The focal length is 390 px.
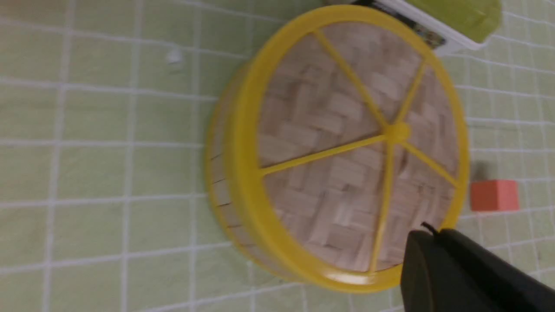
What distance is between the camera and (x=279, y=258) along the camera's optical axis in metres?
0.256

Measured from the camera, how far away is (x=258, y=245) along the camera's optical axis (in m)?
0.271

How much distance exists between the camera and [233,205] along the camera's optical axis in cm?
27.5

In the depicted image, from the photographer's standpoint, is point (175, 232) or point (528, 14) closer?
point (175, 232)

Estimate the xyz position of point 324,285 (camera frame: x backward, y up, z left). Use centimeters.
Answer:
(-26.5, -8.5, -3.1)

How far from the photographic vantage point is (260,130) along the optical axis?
0.860 feet

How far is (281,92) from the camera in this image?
27.3 centimetres

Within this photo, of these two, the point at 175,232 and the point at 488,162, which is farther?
the point at 488,162

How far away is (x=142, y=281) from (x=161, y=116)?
0.417 feet

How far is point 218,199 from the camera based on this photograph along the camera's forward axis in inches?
11.88

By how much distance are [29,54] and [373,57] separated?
0.840 ft

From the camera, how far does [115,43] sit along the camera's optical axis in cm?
30.7

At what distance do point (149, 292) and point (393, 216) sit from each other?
0.624ft

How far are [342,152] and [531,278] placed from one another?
7.91 inches

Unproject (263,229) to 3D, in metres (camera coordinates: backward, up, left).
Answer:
(-0.253, -0.045, 0.010)

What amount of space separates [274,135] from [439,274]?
7.38 inches

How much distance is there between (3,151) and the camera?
26.5 cm

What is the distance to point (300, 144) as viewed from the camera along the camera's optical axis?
272 millimetres

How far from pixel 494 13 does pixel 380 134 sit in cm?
18.8

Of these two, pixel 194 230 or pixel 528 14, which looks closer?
pixel 194 230

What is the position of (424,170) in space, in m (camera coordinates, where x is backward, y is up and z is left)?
(-0.316, -0.008, -0.117)
